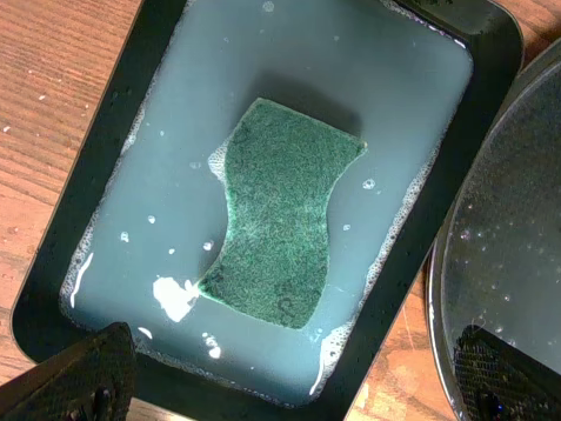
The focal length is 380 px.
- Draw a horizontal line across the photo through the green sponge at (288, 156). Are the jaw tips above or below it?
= below
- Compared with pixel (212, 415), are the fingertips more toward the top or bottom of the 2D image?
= top
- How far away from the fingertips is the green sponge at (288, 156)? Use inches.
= 5.6
